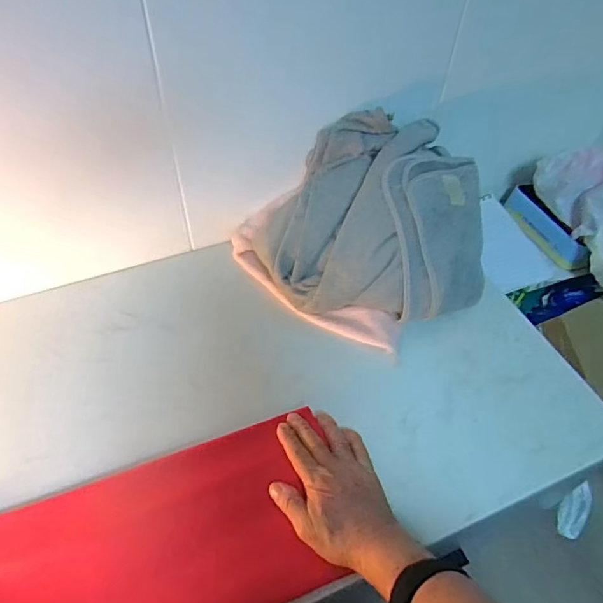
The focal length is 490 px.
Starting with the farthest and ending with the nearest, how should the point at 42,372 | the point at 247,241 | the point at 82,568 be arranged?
the point at 247,241, the point at 42,372, the point at 82,568

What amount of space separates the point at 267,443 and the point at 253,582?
0.439 feet

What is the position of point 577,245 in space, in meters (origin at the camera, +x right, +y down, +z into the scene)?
(0.451, -0.092, 0.803)

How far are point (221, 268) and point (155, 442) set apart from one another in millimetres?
271

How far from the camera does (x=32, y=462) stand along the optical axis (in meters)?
0.528

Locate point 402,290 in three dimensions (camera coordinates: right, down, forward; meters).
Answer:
(0.129, -0.014, 0.627)

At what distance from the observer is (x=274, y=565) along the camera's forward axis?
18.62 inches

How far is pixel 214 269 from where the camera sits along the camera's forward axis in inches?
28.18

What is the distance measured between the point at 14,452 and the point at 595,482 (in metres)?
1.039

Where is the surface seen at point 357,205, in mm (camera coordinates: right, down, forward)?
(74, -128, 650)

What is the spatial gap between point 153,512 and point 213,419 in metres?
0.116

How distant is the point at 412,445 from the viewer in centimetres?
55.9

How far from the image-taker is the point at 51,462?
529 millimetres

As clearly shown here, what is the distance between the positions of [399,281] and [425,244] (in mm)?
57

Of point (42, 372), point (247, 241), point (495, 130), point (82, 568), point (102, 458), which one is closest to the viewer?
point (82, 568)

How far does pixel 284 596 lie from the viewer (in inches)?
18.15

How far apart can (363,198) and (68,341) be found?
0.425m

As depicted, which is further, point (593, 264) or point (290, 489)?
point (593, 264)

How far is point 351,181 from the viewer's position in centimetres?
65.8

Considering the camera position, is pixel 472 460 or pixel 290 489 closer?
pixel 290 489

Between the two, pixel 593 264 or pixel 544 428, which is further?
pixel 593 264

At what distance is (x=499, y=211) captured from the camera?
90.2cm

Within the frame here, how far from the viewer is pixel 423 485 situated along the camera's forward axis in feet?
1.734
